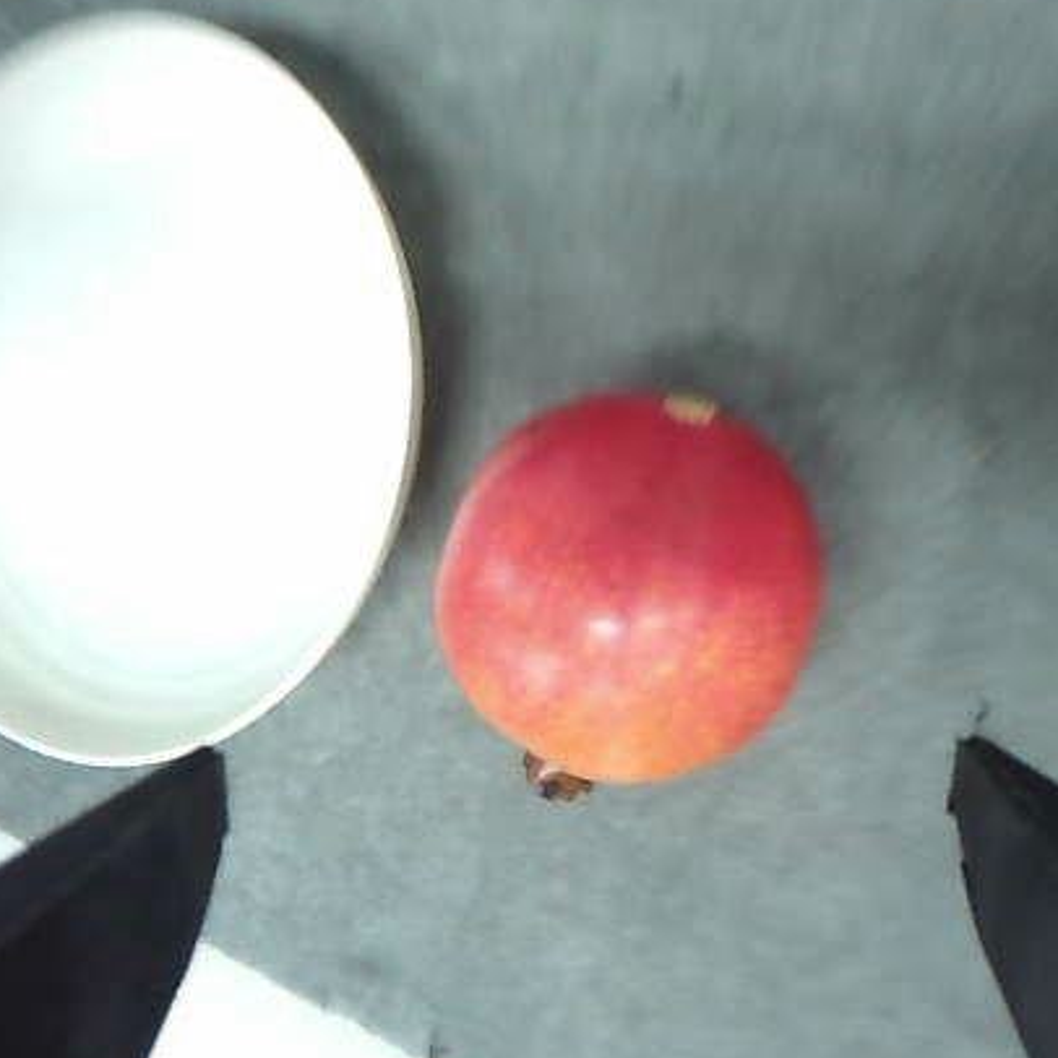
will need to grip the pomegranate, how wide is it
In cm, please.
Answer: around 7.6 centimeters
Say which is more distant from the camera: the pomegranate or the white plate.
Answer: the white plate
